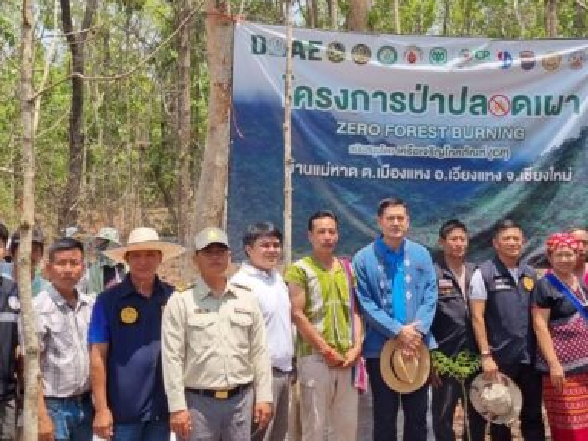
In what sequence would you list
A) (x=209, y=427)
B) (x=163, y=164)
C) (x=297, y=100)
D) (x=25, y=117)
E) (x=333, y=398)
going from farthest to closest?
(x=163, y=164)
(x=297, y=100)
(x=333, y=398)
(x=209, y=427)
(x=25, y=117)

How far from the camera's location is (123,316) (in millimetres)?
4354

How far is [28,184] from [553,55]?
459cm

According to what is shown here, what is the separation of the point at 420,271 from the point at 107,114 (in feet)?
48.8

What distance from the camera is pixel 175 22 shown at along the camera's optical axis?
1301 centimetres

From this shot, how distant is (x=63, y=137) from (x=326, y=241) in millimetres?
18746

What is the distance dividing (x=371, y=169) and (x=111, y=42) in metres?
15.4

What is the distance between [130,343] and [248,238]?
933mm

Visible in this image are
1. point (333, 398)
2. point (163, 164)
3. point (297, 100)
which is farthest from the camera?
point (163, 164)

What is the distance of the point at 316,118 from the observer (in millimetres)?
6360

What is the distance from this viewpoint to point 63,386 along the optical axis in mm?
4283

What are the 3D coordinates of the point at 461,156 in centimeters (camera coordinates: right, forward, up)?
(124, 647, 47)

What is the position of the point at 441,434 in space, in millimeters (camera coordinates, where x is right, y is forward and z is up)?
(909, 5451, -1308)

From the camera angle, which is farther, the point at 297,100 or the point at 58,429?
the point at 297,100

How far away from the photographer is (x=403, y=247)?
532 cm

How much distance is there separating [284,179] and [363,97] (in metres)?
0.88

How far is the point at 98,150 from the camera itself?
19852 millimetres

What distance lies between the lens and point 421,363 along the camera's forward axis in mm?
5151

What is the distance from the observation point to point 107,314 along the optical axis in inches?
171

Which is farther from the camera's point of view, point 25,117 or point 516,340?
point 516,340

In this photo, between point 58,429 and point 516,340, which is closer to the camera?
point 58,429

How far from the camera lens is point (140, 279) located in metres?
4.38

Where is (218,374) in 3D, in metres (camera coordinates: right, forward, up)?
(-0.35, 4.20, -0.72)
